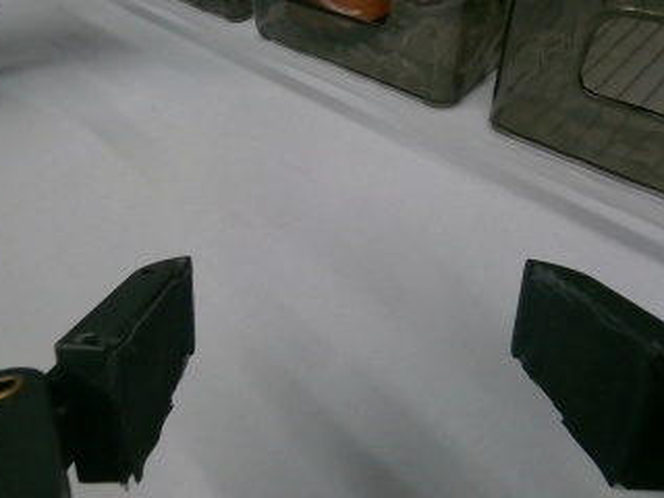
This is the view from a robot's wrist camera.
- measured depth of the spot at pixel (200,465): 12.9 cm
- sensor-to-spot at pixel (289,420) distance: 13.5 cm
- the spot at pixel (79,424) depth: 6.3 cm
